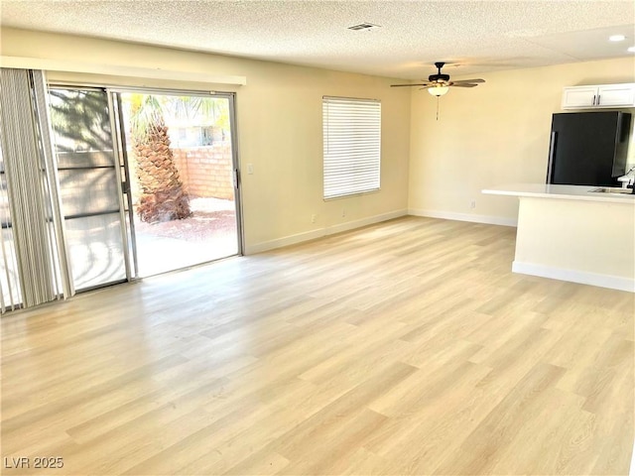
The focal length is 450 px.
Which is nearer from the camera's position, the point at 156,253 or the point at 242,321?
the point at 242,321

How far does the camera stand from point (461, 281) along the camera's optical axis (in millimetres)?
4793

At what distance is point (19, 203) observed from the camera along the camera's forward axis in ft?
13.0

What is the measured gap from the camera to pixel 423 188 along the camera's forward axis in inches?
339

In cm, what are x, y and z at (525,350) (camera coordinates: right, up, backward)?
(151, -82, -323)

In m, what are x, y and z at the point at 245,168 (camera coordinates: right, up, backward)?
(-0.94, 0.91, -5.80)

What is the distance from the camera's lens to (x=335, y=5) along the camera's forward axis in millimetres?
3277

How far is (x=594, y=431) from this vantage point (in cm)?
233

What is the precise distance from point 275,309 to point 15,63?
3030 mm

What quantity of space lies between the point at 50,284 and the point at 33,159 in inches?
46.1

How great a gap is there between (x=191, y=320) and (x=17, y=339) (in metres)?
1.32

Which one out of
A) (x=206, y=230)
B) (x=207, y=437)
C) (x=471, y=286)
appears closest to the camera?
(x=207, y=437)

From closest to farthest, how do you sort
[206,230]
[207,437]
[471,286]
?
[207,437] < [471,286] < [206,230]

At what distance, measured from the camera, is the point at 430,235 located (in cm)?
703

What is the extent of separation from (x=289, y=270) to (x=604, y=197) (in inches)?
133

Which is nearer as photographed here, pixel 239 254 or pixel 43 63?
pixel 43 63

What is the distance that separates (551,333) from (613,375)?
2.12ft

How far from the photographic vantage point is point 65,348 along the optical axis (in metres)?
3.35

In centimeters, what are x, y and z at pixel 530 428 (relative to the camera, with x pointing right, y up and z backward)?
(113, -101, -236)

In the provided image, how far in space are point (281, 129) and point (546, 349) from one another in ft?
14.3

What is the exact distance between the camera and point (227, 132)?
18.4 feet

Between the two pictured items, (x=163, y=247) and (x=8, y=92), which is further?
(x=163, y=247)

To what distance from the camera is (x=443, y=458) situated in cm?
215
